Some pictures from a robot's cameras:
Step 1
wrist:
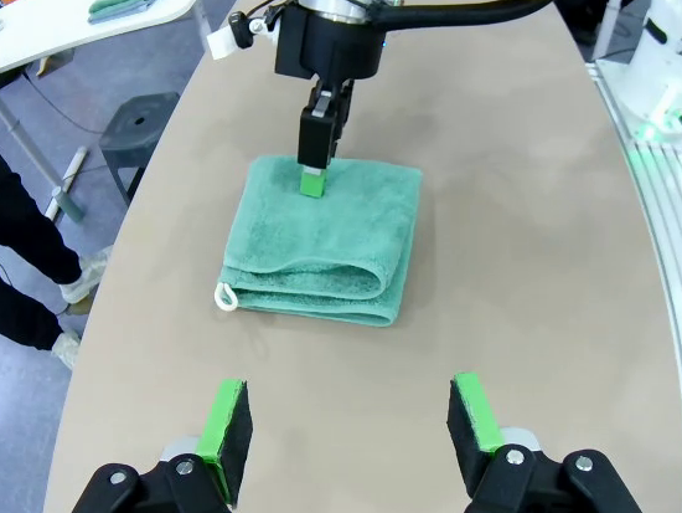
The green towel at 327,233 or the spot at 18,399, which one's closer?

The green towel at 327,233.

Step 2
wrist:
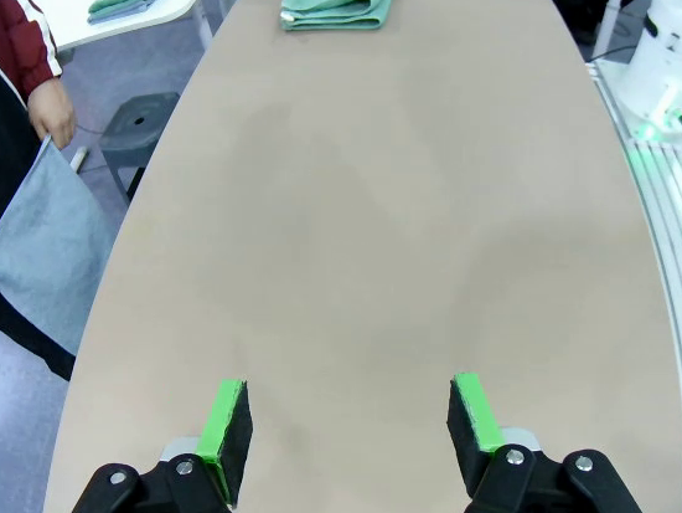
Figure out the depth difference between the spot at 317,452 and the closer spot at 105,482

25.5 cm.

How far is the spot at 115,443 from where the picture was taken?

35.5 cm.

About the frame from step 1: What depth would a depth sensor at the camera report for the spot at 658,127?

65.0 cm.

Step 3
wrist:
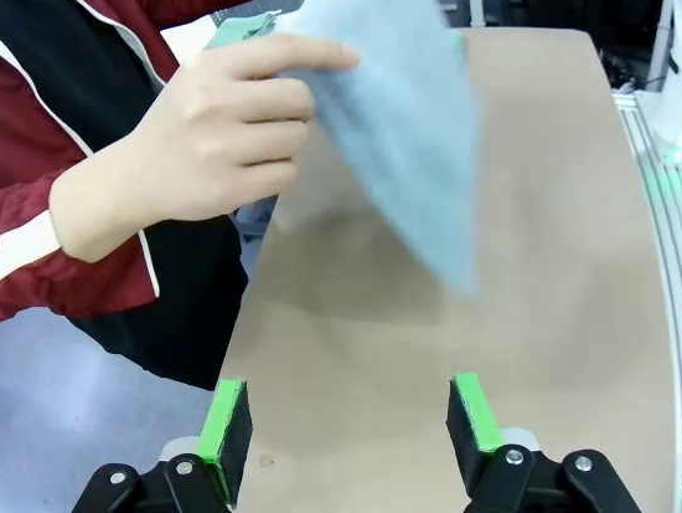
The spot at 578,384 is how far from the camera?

46.8 cm.

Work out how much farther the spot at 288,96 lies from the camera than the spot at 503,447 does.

12.2 cm.

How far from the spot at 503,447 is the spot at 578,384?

45.2 cm.

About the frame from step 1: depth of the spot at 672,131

63.7 cm.

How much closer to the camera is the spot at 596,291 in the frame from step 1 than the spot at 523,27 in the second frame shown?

24.2 cm.

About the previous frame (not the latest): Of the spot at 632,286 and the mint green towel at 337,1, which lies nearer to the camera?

The spot at 632,286.

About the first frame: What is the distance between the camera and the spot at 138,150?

127.7 cm.

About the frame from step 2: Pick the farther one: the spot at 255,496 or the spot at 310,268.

The spot at 310,268.

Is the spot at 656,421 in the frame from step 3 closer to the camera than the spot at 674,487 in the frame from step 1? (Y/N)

N.

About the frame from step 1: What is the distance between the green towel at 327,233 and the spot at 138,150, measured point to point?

109.8 cm.

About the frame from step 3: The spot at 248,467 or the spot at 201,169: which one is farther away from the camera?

The spot at 248,467.

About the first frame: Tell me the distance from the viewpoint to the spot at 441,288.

40.5 cm.

